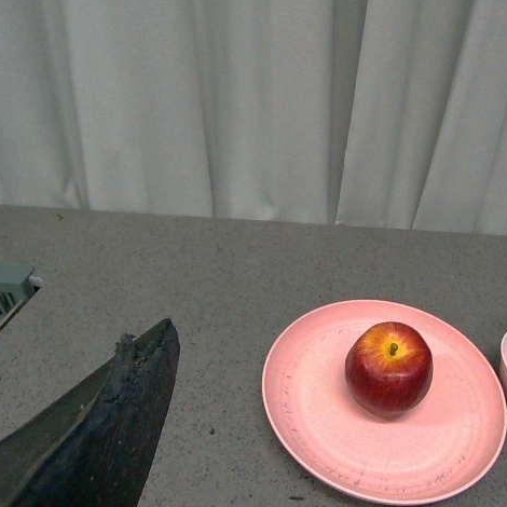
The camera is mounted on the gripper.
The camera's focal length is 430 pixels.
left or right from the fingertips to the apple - right
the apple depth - 0.37 m
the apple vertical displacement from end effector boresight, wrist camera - down by 0.20 m
